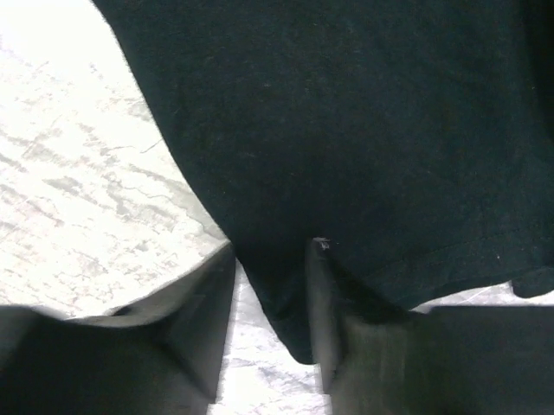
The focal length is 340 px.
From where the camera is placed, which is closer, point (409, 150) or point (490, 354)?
point (490, 354)

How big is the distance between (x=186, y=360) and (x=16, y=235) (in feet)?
0.37

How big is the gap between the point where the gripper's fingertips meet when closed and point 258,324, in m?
0.05

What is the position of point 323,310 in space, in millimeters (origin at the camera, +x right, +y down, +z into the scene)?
(11, 28, 91)

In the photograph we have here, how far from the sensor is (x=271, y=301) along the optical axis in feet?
0.52

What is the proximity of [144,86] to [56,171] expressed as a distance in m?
0.05

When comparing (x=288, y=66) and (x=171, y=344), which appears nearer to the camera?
(x=171, y=344)

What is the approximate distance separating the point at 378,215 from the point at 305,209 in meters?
0.03

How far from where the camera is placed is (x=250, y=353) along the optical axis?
0.597 feet

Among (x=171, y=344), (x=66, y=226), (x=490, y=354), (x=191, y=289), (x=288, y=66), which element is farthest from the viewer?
(x=66, y=226)

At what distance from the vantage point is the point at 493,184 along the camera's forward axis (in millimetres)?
142

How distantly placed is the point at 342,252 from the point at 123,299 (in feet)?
0.34

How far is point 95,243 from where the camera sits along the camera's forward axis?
0.14 m

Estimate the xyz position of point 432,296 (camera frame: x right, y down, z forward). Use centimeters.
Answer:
(7.2, 4.5, 16.5)

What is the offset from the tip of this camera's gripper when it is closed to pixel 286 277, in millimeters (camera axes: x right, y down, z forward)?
(6, 14, 5)

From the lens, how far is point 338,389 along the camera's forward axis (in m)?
0.07

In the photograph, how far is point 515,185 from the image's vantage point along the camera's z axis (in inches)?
5.59

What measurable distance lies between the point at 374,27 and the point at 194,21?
0.189ft

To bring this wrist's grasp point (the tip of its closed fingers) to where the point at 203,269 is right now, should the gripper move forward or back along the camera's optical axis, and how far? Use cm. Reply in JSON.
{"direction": "back", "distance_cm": 4.2}

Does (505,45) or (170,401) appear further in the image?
(505,45)

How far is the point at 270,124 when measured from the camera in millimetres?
127

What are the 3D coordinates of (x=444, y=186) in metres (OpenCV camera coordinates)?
(0.067, -0.008, 0.141)

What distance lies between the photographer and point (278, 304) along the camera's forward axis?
16.0cm

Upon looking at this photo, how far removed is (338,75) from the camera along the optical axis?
117mm

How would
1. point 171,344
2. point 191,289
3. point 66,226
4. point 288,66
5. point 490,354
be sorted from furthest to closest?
point 66,226, point 288,66, point 191,289, point 171,344, point 490,354

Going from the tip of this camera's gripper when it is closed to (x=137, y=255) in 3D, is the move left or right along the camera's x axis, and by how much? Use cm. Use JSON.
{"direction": "left", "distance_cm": 5.9}
